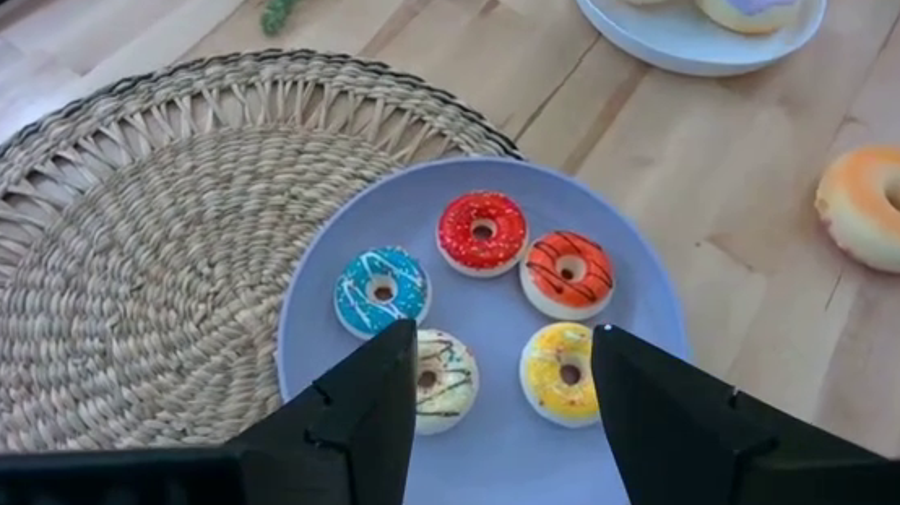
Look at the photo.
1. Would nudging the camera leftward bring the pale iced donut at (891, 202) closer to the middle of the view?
No
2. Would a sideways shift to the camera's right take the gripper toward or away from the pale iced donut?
Toward
